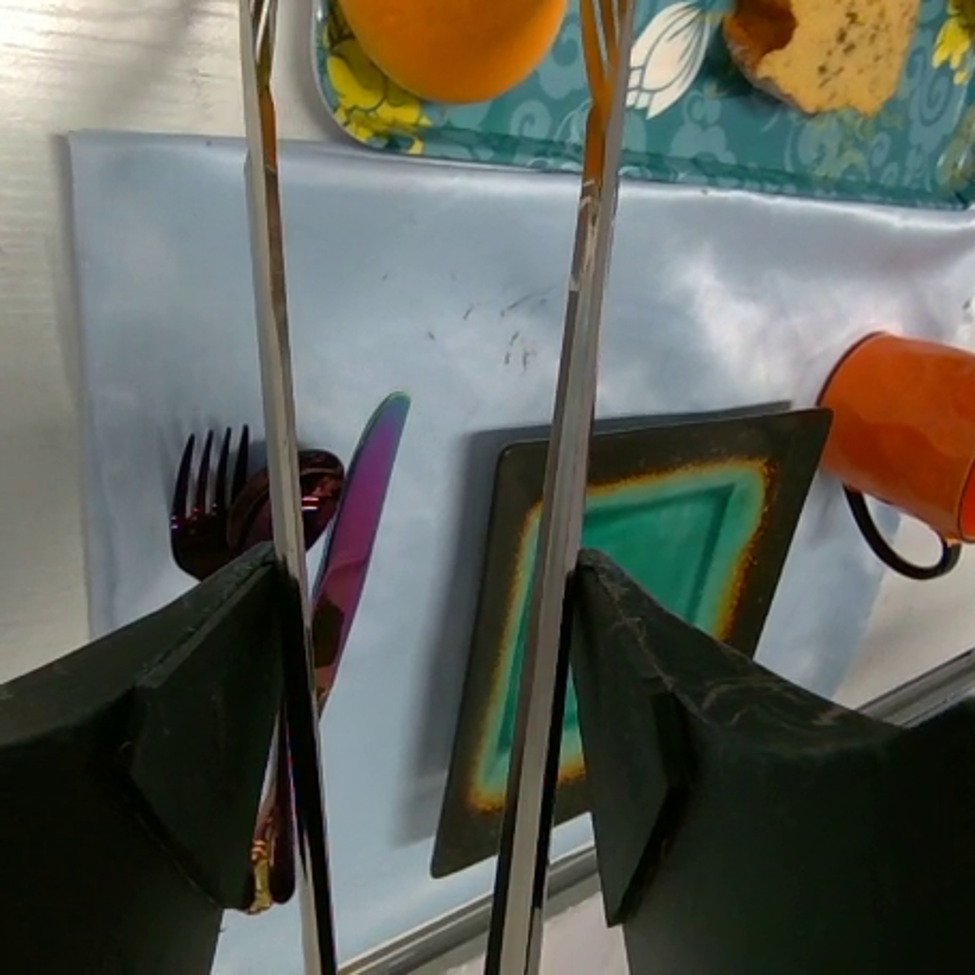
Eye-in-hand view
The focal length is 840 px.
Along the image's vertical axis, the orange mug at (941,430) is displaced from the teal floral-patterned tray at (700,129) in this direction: down.
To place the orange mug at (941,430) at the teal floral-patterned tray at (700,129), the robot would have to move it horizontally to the left in the image.
